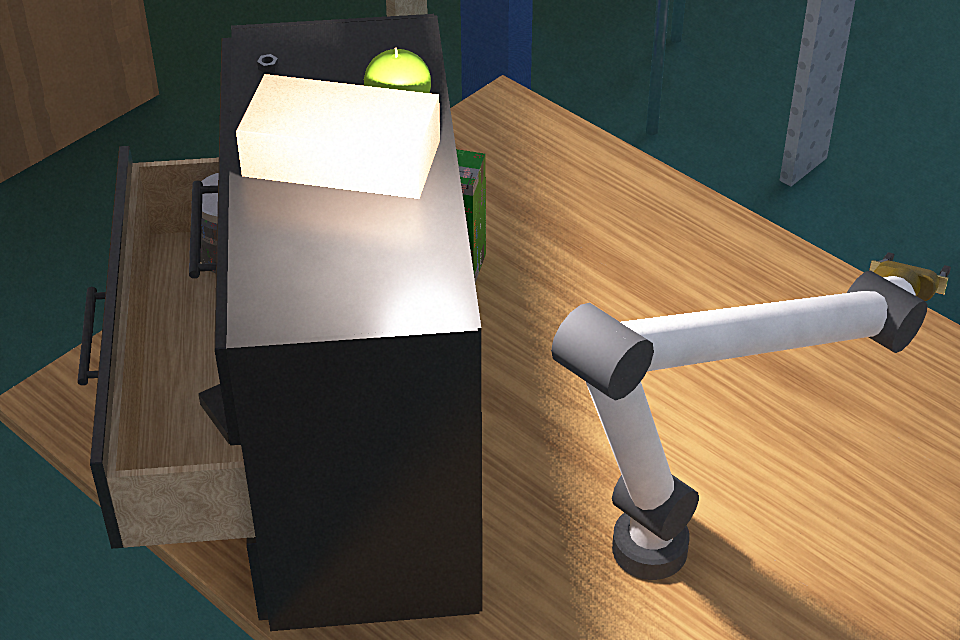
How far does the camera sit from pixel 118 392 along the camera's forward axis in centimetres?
167.9

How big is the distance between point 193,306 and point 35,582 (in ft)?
3.97

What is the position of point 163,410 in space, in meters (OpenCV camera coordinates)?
(-0.343, 0.098, 1.803)

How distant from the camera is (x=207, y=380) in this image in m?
1.83

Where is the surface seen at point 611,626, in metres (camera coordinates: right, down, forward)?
(0.141, 0.328, 1.779)

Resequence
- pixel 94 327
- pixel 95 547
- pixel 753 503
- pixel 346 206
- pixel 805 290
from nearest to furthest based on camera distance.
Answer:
pixel 346 206 → pixel 753 503 → pixel 805 290 → pixel 95 547 → pixel 94 327

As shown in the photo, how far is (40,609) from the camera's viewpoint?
2894 mm

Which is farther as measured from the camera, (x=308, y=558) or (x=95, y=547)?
(x=95, y=547)

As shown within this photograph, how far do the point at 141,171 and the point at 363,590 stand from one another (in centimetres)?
57.0

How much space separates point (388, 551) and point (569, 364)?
0.32m

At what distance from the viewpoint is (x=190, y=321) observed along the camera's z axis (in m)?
1.90

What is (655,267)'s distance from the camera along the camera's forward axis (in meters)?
2.19

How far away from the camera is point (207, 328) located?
6.214 ft

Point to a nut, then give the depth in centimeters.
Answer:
[267,63], 177.1 centimeters

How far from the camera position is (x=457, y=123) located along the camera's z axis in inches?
94.94

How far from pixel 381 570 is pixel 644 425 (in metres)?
0.33

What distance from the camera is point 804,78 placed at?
350.9 cm

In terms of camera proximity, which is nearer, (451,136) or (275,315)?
(275,315)
